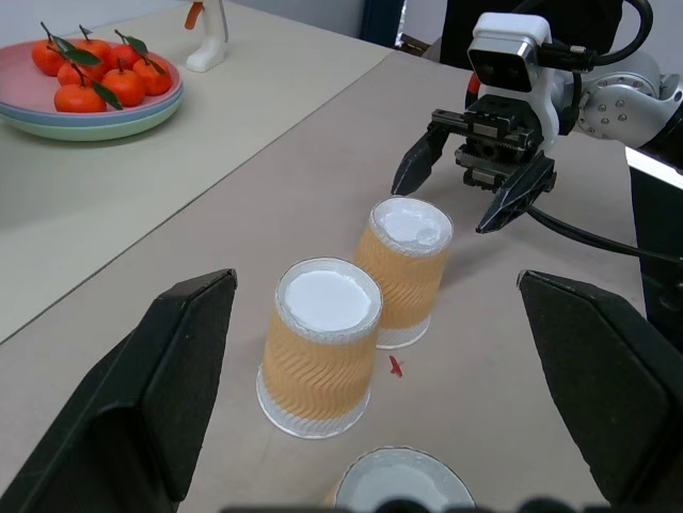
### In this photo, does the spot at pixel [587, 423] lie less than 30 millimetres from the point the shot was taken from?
No.

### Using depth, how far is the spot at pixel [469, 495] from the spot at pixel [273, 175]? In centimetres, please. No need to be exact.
It's about 35 centimetres.

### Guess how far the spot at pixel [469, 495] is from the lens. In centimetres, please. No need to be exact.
I'd estimate 16 centimetres.

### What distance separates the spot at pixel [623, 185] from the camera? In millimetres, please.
The camera is 508 millimetres from the spot at pixel [623, 185].

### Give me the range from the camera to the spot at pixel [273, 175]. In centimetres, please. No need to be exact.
That's 43 centimetres.

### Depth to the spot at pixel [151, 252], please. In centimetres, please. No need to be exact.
33 centimetres.

